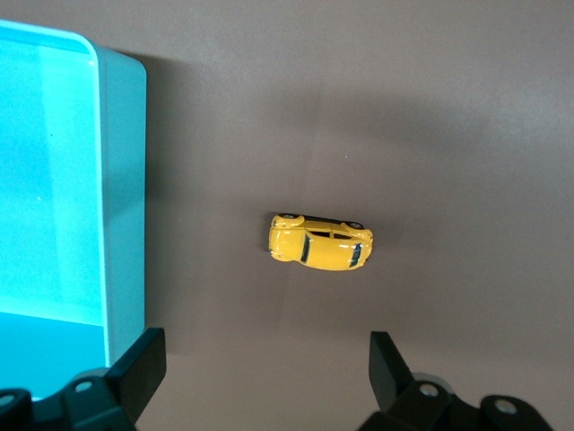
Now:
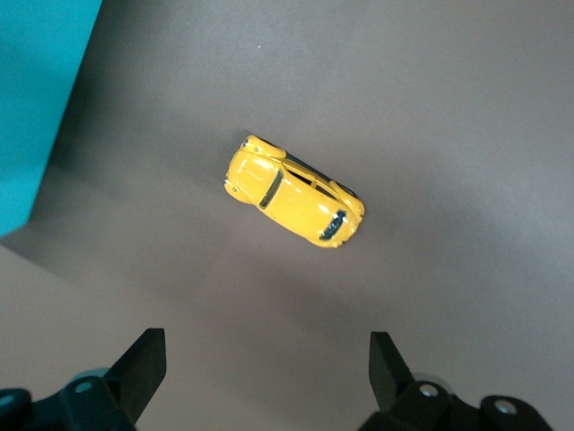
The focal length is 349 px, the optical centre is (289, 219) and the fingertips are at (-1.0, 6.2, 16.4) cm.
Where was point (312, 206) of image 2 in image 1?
[336, 248]
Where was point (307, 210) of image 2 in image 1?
[333, 253]
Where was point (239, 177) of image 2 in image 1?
[278, 247]
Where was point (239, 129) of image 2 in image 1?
[266, 212]
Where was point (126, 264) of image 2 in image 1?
[223, 329]
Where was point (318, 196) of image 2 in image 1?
[338, 241]
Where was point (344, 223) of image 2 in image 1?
[362, 248]
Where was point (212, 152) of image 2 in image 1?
[253, 234]
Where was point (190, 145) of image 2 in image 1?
[236, 236]
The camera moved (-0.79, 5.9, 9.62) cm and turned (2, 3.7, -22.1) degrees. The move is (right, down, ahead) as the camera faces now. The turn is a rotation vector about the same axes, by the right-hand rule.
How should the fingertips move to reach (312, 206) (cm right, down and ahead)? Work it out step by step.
In image 1: (336, 248)
Lens distortion: small
Corrected for the turn = (336, 248) rotated by (-2, -3.7, 22.1) degrees = (297, 271)
Shift in y = 271 - 206 = 65 px
Pixels from centre = 271 - 219 = 52 px
Depth = (focal length * move down - pixels from centre * move ahead) / shift = (349 * 5.9 - 52 * 9.62) / 65 = (2059.1 - 500.24) / 65 = 1558.86 / 65 = 24.0 cm
Right of the camera = (x - centre x) * depth / focal length = (312 - 289) * 24.0 / 349 = 1.6 cm
Down from the camera = (y - centre y) * depth / focal length = (206 - 219) * 24.0 / 349 = -0.9 cm
Offset = (right, down, depth) - fingertips = (1.6, -0.9, 24.0) - (-1.0, 6.2, 16.4) = (2.6, -7.1, 7.6) cm
Between the fingers? no
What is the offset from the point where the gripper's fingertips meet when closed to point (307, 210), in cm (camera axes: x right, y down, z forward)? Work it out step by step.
In image 1: (333, 253)
Lens distortion: small
Corrected for the turn = (333, 253) rotated by (-2, -3.7, 22.1) degrees = (293, 275)
Shift in y = 275 - 210 = 65 px
Pixels from centre = 275 - 219 = 56 px
Depth = (focal length * move down - pixels from centre * move ahead) / shift = (349 * 5.9 - 56 * 9.62) / 65 = (2059.1 - 538.72) / 65 = 1520.38 / 65 = 23.4 cm
Right of the camera = (x - centre x) * depth / focal length = (307 - 289) * 23.4 / 349 = 1.2 cm
Down from the camera = (y - centre y) * depth / focal length = (210 - 219) * 23.4 / 349 = -0.6 cm
Offset = (right, down, depth) - fingertips = (1.2, -0.6, 23.4) - (-1.0, 6.2, 16.4) = (2.2, -6.8, 7.0) cm
Between the fingers? no
